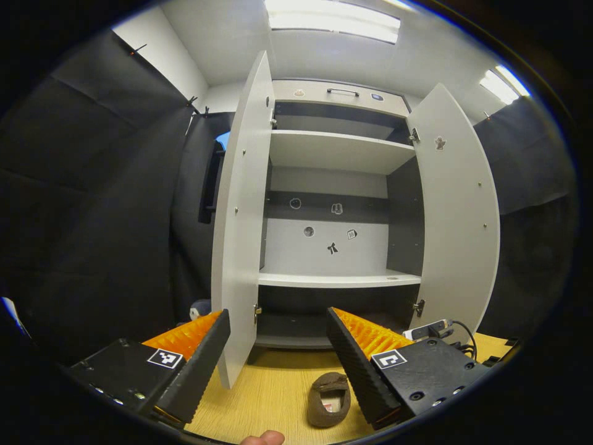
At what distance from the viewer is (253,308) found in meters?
0.42

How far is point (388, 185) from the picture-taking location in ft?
2.42

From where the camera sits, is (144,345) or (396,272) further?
(396,272)

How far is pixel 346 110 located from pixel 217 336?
2.355ft

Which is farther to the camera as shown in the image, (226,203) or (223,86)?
(223,86)

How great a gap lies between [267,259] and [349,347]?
2.137 feet

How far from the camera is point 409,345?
7.1cm

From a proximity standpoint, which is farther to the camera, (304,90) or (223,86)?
(223,86)

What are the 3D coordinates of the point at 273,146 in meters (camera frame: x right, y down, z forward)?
(-0.072, -0.277, 0.591)

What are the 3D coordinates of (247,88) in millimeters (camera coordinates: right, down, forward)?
(-82, -272, 266)

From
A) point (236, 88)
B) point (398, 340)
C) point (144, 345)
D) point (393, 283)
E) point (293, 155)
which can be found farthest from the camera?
point (236, 88)

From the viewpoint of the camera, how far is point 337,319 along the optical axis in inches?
4.92

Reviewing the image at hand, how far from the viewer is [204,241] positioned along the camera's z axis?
928 millimetres

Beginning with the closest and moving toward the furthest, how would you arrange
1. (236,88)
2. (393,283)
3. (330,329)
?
(330,329) → (393,283) → (236,88)

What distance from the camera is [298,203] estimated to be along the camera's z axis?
0.73 meters

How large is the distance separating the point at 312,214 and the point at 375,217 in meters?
0.25

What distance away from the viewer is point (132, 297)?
1.914 ft

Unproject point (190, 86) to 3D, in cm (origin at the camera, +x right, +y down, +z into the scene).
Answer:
(-96.4, -147.5, 122.4)

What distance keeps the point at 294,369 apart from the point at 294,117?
36.41 inches

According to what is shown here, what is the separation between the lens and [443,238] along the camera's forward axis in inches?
16.17

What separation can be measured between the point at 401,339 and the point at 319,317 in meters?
0.59

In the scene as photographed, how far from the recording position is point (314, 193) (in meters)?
0.73

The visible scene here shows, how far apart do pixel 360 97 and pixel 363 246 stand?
2.035ft
